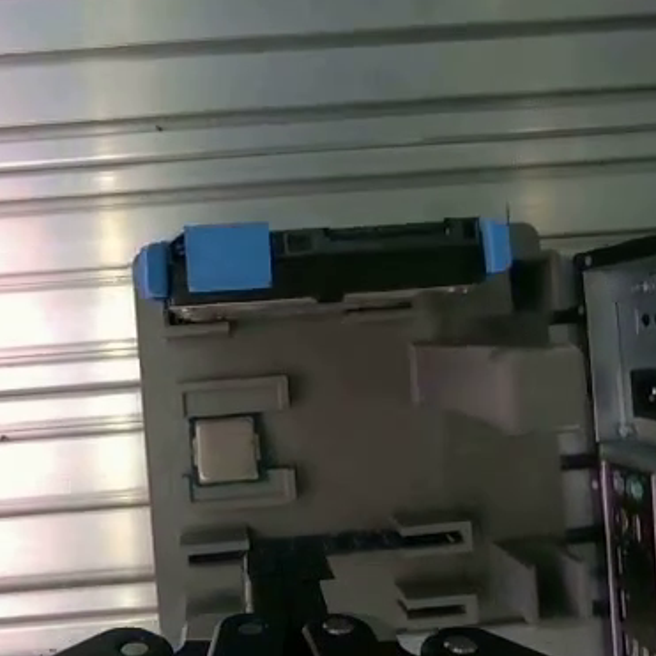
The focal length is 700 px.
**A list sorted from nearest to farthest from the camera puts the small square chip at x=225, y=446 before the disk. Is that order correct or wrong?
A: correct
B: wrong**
B

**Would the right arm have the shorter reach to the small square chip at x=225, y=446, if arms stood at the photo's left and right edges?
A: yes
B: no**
B

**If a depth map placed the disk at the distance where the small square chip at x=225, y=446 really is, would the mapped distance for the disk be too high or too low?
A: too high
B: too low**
A

